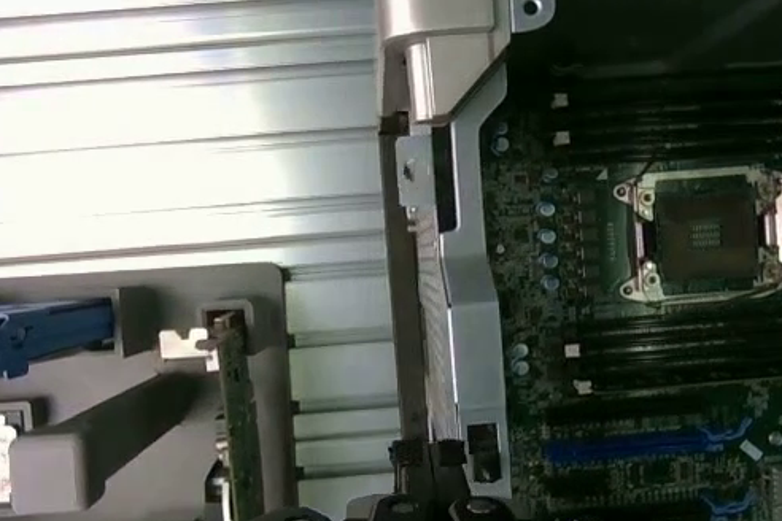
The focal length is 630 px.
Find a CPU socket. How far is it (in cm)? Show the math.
Position in the image: (703, 240)
Edges: (631, 239), (774, 230)
Apparent size = sqrt((774 - 631)**2 + (239 - 230)**2) = 143 px
True size ~ 8.2 cm
Depth = focal length * true size / apparent size = 630 * 8.2 / 143 = 36.1 cm
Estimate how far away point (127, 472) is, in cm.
36.6
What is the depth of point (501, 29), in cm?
20.4
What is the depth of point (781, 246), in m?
0.35
